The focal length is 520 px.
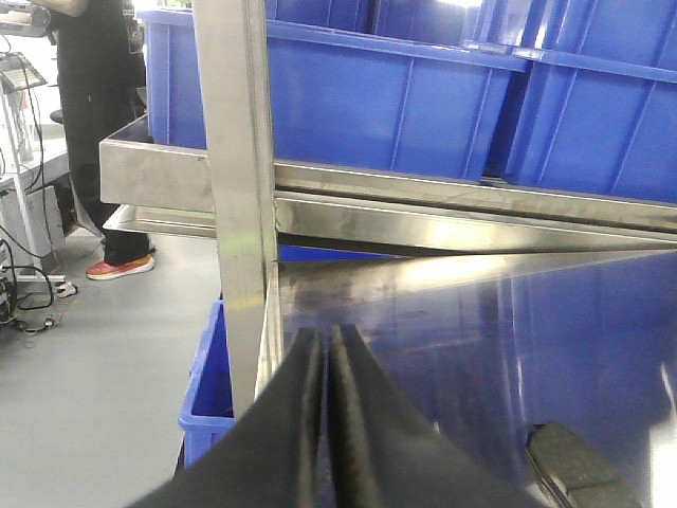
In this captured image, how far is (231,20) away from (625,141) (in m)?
0.493

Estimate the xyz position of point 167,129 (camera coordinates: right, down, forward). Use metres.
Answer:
(-0.197, -0.131, 0.672)

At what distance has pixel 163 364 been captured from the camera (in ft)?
5.863

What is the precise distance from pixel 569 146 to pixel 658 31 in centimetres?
15.5

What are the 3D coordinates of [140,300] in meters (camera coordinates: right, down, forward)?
(-0.762, 0.283, 2.212)

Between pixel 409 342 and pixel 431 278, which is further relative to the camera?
pixel 431 278

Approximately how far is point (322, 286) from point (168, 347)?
1.499 meters

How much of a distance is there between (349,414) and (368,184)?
20.90 inches

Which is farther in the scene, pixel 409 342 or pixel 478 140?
pixel 478 140

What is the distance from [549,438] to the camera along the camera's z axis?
1.091 ft

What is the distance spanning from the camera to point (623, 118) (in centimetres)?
64.0

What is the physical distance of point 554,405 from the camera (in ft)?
1.204

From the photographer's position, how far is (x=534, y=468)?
1.036ft

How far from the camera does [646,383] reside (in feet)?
1.272

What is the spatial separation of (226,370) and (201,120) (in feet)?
1.663

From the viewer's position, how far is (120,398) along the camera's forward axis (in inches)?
64.11

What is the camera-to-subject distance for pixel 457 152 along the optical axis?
27.39 inches

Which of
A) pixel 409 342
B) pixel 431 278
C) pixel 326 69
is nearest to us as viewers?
pixel 409 342

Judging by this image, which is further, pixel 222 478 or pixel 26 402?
pixel 26 402

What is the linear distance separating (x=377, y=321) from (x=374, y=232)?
0.464 ft

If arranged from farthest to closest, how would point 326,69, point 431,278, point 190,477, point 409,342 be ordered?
point 326,69 → point 431,278 → point 409,342 → point 190,477

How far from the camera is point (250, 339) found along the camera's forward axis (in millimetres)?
626

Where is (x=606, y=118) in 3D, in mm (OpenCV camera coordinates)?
(345, -139, 640)
